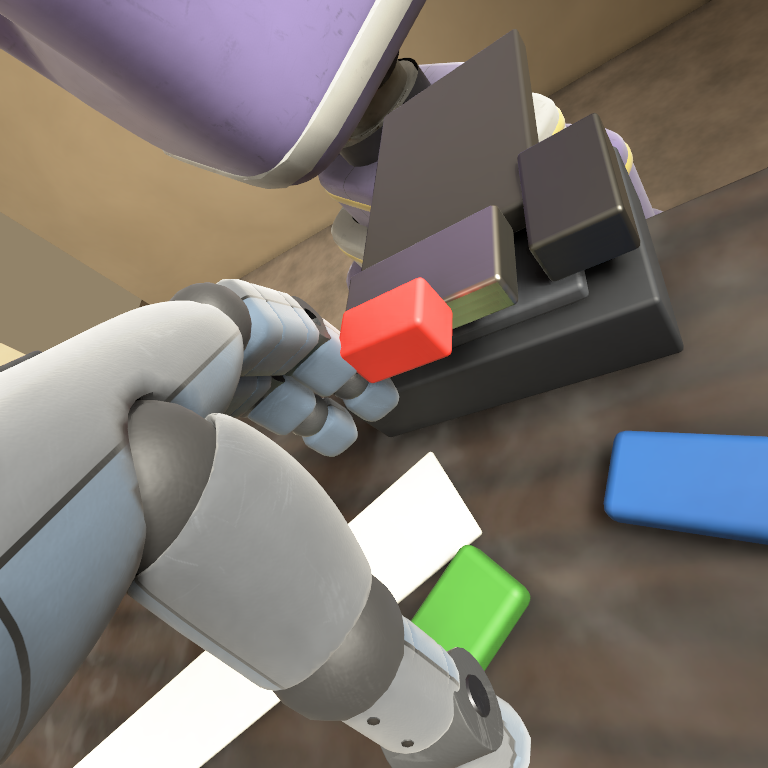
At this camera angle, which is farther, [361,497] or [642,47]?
[642,47]

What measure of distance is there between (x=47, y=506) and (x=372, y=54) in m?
0.43

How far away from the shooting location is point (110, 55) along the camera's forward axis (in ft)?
1.09

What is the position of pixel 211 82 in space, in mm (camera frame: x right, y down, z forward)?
(-111, -194, 352)

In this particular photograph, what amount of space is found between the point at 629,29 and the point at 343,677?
1735mm

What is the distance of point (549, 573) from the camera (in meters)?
0.19

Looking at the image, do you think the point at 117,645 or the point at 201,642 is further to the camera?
the point at 117,645

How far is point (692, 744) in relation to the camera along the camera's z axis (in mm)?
144

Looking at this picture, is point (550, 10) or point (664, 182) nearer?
point (664, 182)

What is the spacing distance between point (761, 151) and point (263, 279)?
159.2 cm

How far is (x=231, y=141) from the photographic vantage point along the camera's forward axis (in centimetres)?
38.8

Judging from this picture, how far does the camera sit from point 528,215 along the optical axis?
0.18 m

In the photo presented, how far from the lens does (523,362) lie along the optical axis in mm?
203

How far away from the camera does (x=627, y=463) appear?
0.18 meters

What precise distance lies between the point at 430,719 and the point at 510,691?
0.10 m

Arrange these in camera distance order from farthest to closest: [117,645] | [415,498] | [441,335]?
[117,645], [415,498], [441,335]

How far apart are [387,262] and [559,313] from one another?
6.3 cm

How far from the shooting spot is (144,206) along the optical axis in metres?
1.95

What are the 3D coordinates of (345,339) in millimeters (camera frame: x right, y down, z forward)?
(-11, -13, 160)

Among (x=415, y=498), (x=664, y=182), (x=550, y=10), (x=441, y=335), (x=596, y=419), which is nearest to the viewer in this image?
(x=441, y=335)

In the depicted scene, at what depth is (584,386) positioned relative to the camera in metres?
0.21

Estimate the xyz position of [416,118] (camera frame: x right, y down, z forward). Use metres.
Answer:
(0.016, -0.134, 0.277)

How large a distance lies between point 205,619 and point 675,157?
1.39 m
